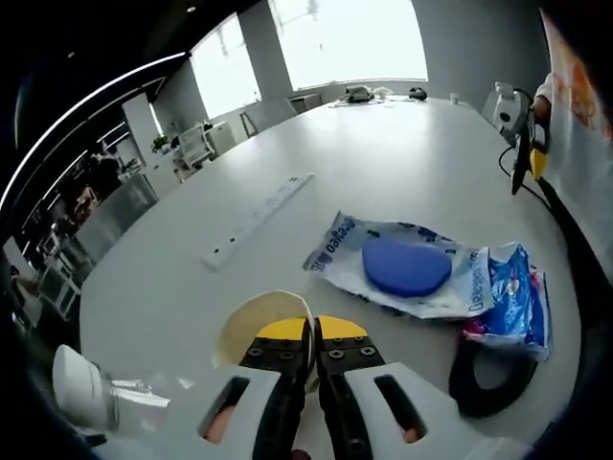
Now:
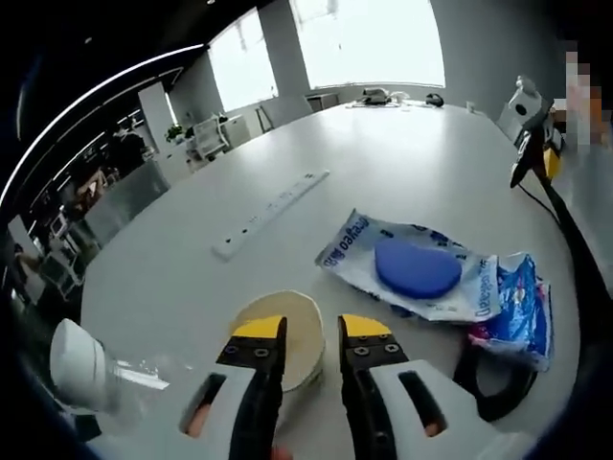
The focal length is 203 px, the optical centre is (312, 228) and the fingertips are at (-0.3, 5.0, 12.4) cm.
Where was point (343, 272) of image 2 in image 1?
[331, 276]
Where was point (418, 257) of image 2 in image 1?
[406, 255]
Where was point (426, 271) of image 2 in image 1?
[415, 269]
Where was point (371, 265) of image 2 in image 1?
[359, 267]
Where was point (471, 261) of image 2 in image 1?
[461, 254]
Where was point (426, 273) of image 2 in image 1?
[416, 271]
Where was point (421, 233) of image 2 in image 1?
[409, 230]
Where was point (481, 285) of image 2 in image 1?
[472, 278]
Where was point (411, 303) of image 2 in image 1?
[401, 302]
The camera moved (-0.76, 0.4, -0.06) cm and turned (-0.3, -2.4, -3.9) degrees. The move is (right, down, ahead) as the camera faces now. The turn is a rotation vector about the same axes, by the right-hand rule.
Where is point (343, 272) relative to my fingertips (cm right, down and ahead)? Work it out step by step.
In image 1: (331, 276)
Lens distortion: small
With the camera's turn undone = (331, 276) rotated by (0.3, 2.4, 3.9) degrees = (336, 277)
Disparity in x = 336 - 343 = -7 px, too small to triangulate
Estimated depth ~ 22.0 cm
Right of the camera ~ 3.4 cm
Down from the camera ~ 5.0 cm
From the fingertips = (right, down, depth) - fingertips = (3.4, 5.0, 22.0) - (-0.3, 5.0, 12.4) = (3.7, 0.0, 9.6) cm
Between the fingers? no
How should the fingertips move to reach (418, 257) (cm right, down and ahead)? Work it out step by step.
In image 1: (406, 255)
Lens distortion: small
With the camera's turn undone = (406, 255) rotated by (0.3, 2.4, 3.9) degrees = (414, 261)
Disparity in x = 414 - 418 = -4 px, too small to triangulate
Estimated depth ~ 21.2 cm
Right of the camera ~ 12.3 cm
Down from the camera ~ 3.4 cm
From the fingertips = (right, down, depth) - fingertips = (12.3, 3.4, 21.2) - (-0.3, 5.0, 12.4) = (12.6, -1.6, 8.8) cm
Between the fingers? no
